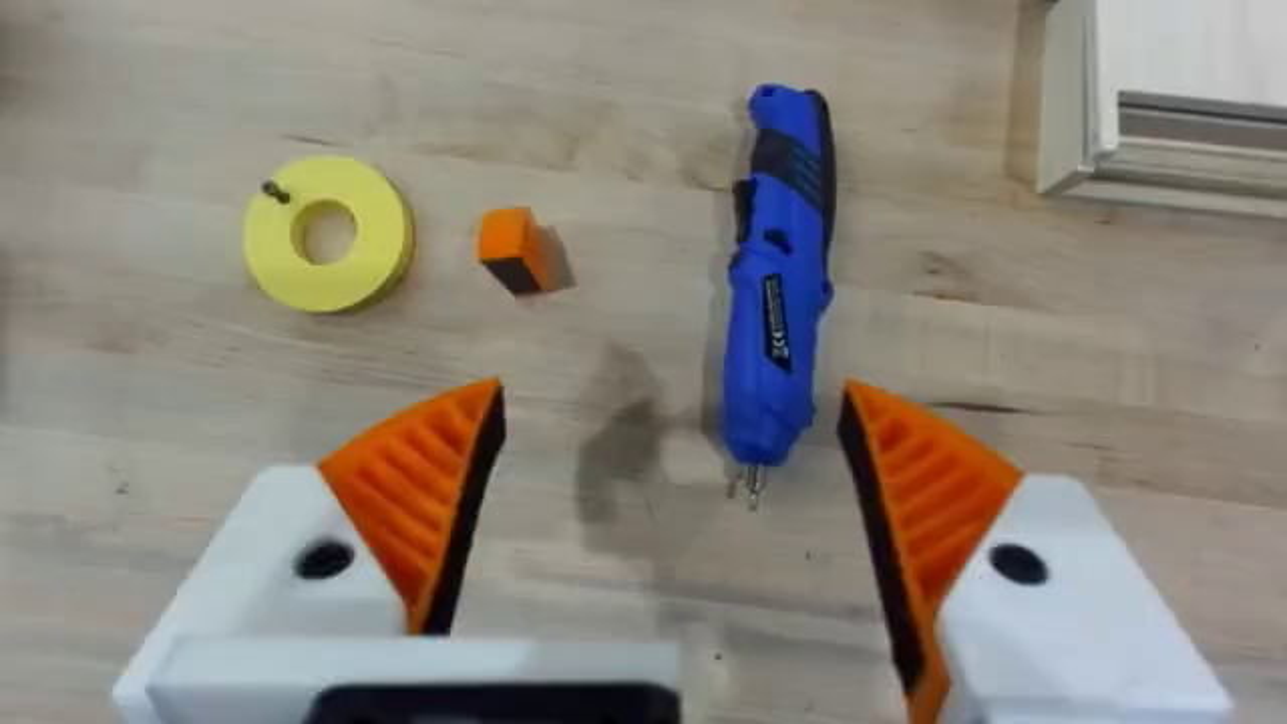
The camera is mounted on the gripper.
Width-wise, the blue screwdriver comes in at 2.0 in.
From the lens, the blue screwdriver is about 15.3 in away.
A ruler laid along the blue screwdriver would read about 8.0 in.
